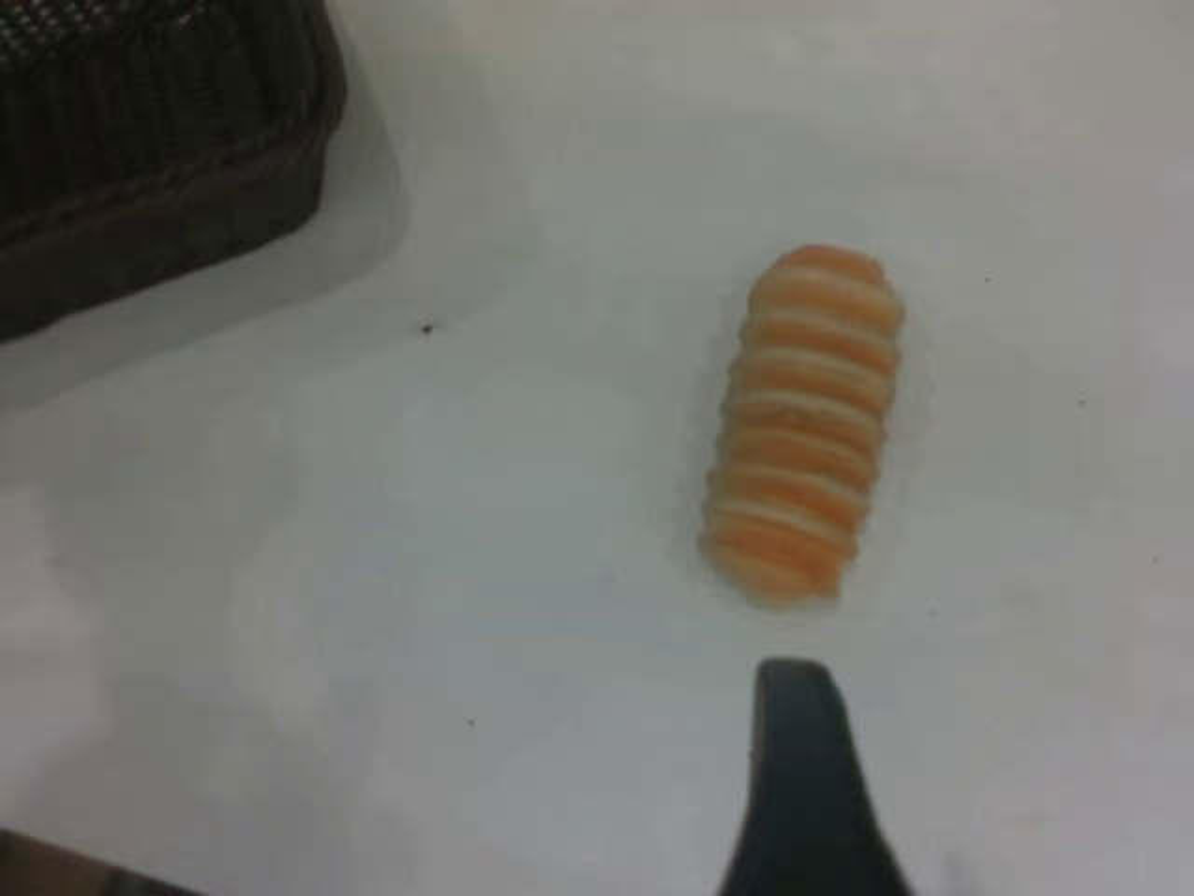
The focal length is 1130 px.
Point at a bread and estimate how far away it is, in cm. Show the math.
Position in the image: (803, 430)
Edge pixels: (720, 410), (883, 441)
Size in the image = sqrt((883 - 720)^2 + (441 - 410)^2) = 166 px
Actual size: about 6.3 cm
Depth = focal length * actual size / size in the image = 1130 * 6.3 / 166 = 42.9 cm
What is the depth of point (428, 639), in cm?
44.9
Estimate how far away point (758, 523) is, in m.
0.411
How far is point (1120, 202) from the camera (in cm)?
49.0
